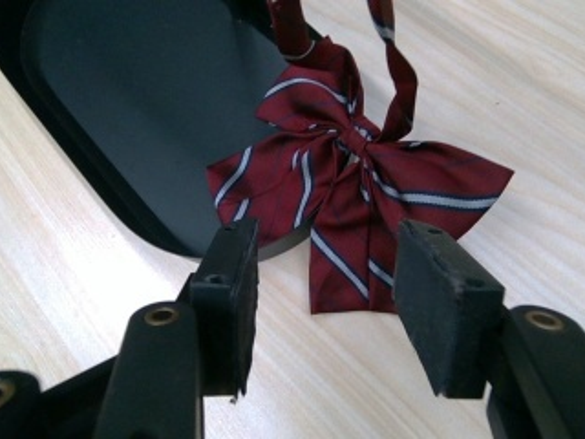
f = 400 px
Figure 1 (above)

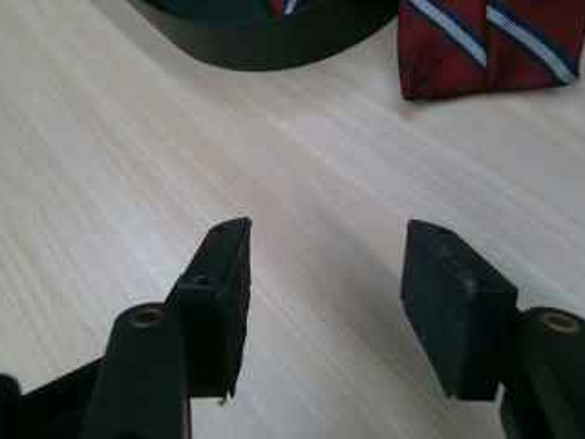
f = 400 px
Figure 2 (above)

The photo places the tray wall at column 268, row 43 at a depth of 6 inches.
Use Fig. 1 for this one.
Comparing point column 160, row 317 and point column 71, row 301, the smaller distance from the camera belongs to point column 160, row 317.
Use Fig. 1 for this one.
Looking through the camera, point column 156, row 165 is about 10 inches away.
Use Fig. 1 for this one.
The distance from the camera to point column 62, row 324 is 9 inches.
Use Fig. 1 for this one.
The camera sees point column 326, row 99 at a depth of 8 inches.
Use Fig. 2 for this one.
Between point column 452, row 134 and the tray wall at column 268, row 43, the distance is 3 inches.
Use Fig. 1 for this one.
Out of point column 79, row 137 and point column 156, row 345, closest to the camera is point column 156, row 345.
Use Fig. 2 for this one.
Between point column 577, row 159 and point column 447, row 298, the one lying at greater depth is point column 577, row 159.
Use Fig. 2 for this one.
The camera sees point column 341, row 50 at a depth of 7 inches.
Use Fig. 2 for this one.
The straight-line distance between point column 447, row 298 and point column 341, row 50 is 5 inches.
